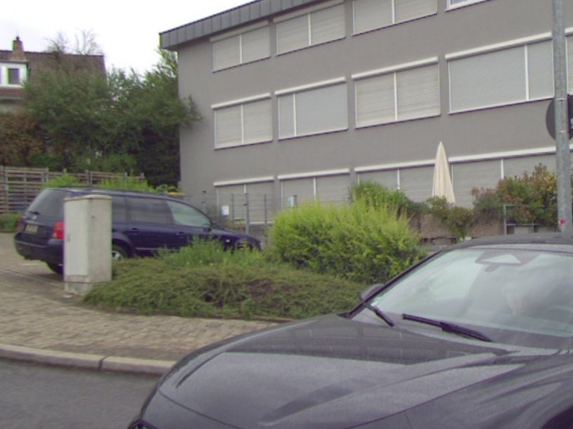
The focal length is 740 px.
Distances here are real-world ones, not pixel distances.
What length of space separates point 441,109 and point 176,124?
14.9 metres

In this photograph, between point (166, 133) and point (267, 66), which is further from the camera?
point (166, 133)

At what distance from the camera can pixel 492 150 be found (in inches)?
872

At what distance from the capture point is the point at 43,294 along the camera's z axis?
34.8 ft

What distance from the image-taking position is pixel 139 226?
12.4m

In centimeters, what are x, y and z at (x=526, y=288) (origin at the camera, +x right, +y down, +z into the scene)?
(151, 44, 451)

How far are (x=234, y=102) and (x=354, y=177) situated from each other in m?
7.21

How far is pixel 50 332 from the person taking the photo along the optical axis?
8.20m

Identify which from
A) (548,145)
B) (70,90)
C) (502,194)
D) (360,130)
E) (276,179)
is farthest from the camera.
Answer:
(70,90)

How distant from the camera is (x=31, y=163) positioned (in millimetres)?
31870

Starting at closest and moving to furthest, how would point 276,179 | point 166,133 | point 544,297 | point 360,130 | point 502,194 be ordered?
point 544,297, point 502,194, point 360,130, point 276,179, point 166,133

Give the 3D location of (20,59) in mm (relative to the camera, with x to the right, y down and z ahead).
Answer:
(-14212, -8047, 41337)

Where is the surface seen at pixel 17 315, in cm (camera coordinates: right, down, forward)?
(-323, 117, 925)

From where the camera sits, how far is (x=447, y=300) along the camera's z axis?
4.59m

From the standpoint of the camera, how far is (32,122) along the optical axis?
104ft

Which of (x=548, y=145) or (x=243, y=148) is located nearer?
(x=548, y=145)

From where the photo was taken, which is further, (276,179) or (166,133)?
(166,133)

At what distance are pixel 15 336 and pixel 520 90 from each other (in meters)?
17.4

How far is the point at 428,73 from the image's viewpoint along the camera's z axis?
24.0 metres

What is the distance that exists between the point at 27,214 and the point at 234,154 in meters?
19.1

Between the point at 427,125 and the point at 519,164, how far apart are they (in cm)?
356

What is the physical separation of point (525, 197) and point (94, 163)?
2008 cm

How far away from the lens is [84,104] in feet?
104
